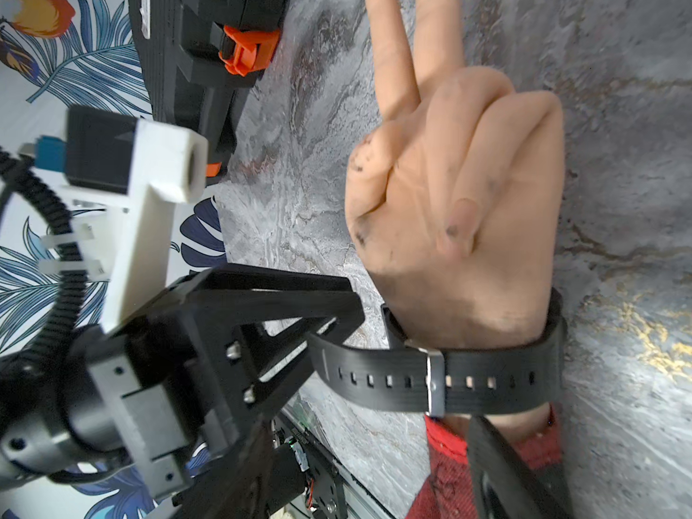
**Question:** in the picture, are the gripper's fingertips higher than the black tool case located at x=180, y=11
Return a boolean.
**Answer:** False.

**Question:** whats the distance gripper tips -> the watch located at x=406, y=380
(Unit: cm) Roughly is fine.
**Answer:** Around 2 centimetres to the watch located at x=406, y=380.

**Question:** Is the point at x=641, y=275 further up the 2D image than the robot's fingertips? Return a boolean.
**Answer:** True.

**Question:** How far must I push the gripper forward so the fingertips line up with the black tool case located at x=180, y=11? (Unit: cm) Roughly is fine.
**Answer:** 24 centimetres forward.

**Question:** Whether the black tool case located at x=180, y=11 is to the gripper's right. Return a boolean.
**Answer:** False

